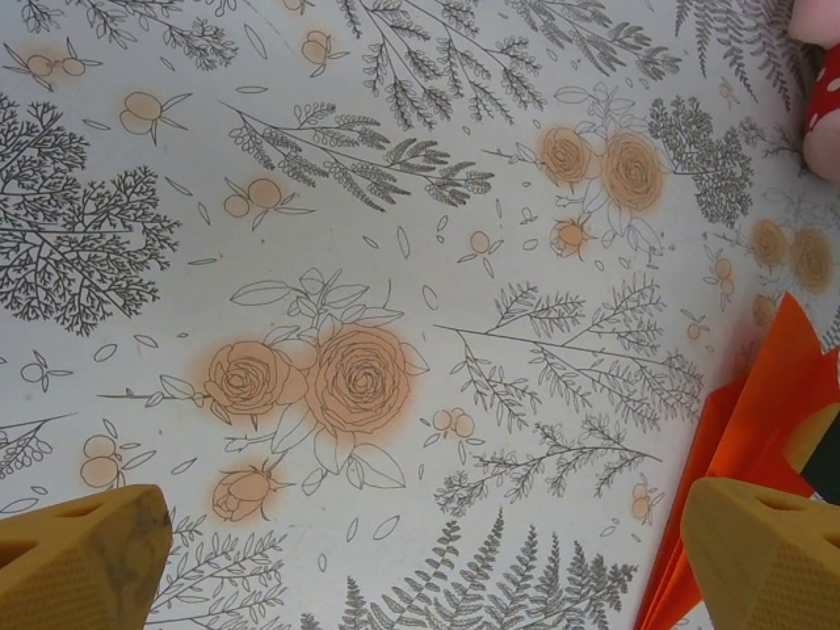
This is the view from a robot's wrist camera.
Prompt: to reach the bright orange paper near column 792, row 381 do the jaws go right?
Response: Yes.

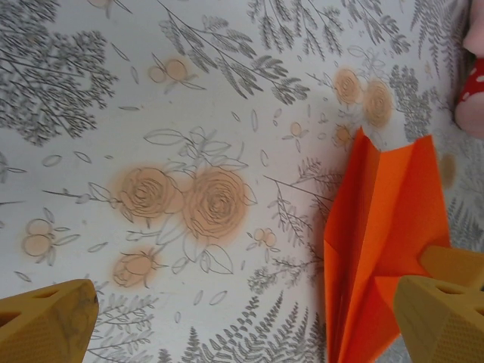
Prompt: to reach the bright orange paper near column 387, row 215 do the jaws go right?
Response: Yes.

